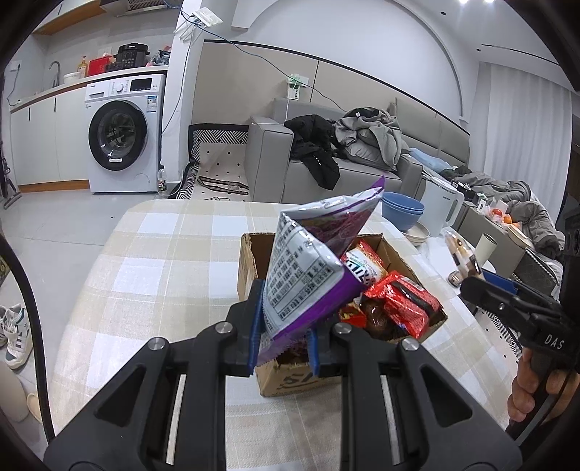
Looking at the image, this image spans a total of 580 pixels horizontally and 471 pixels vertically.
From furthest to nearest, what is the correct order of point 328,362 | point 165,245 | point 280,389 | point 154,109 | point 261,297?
point 154,109, point 165,245, point 280,389, point 261,297, point 328,362

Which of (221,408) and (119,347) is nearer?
(221,408)

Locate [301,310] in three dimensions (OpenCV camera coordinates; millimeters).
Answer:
(6, 29, 76)

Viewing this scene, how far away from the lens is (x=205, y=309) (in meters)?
0.363

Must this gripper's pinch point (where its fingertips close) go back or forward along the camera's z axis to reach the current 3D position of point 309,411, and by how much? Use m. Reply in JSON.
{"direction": "forward", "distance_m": 0.109}

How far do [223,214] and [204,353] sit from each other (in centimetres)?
61.5

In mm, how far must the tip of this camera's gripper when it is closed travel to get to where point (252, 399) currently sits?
238

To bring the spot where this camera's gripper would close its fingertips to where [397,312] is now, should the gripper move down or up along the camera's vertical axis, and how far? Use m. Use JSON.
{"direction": "down", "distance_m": 0.077}

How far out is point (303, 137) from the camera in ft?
6.294

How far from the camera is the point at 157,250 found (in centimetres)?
45.7

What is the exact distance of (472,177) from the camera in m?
2.000

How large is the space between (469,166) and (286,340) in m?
5.168

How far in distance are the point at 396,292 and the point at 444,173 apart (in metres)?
2.985

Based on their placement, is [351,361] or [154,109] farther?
[154,109]

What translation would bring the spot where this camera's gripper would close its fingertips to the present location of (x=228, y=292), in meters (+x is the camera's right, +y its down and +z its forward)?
(-0.110, 0.086, 0.281)

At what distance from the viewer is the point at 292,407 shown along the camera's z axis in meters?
0.243

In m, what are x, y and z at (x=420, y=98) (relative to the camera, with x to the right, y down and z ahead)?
(2.045, -2.005, 2.489)

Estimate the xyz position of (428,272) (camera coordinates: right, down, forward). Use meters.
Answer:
(0.447, 0.134, 0.588)

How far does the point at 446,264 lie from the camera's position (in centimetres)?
90.6

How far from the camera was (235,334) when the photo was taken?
0.074m

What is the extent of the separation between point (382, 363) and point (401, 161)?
2.732m

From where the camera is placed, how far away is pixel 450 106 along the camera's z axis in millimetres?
2654

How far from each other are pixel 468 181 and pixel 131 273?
310.9 centimetres

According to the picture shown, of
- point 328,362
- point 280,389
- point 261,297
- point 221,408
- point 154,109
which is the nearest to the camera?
point 221,408

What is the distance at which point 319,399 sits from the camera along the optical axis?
0.848 feet

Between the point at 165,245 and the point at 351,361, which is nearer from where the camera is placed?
the point at 351,361

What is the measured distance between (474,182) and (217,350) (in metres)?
3.109
